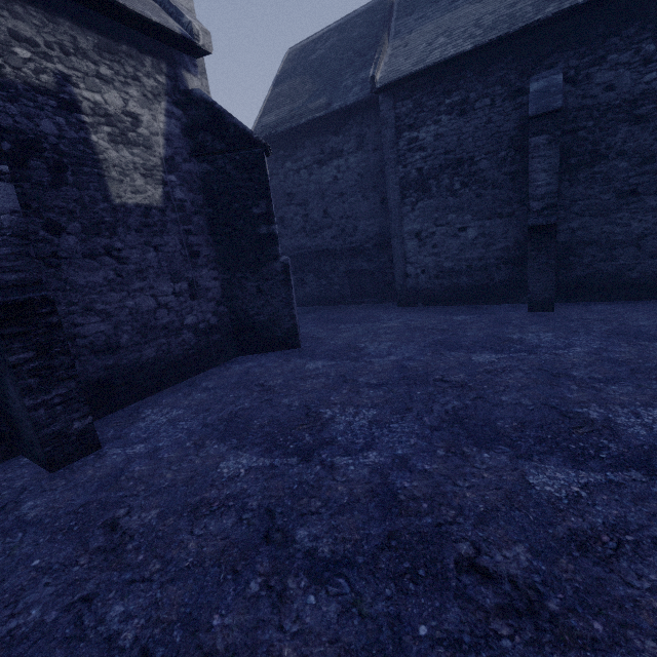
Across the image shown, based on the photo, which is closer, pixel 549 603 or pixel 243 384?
pixel 549 603

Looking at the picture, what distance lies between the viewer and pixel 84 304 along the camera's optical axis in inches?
221

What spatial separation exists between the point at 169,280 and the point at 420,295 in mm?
7943

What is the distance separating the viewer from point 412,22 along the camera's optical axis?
1039 centimetres

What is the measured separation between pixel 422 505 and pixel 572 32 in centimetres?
1111

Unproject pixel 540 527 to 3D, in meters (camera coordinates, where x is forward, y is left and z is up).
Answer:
(2.60, -1.68, -1.57)

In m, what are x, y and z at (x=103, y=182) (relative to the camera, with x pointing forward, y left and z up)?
(5.85, 4.01, 2.60)

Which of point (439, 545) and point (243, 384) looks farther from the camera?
point (243, 384)

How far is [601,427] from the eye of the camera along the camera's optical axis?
3695 millimetres

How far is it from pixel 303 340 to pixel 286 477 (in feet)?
19.0

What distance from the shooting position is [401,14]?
422 inches

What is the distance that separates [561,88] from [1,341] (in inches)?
460

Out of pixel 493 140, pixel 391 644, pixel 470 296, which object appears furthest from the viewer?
pixel 470 296

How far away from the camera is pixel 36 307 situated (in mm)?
4117

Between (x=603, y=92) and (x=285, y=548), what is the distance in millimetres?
11373

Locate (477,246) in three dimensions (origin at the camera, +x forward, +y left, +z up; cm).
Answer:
(1010, -459, 251)

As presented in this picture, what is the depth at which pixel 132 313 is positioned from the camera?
630 cm

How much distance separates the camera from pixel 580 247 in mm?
8820

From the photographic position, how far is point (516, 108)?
8742 millimetres

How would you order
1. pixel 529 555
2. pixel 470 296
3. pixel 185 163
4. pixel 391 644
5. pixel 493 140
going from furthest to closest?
pixel 470 296 → pixel 493 140 → pixel 185 163 → pixel 529 555 → pixel 391 644

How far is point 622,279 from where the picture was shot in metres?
8.55

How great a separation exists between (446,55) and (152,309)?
32.9 ft
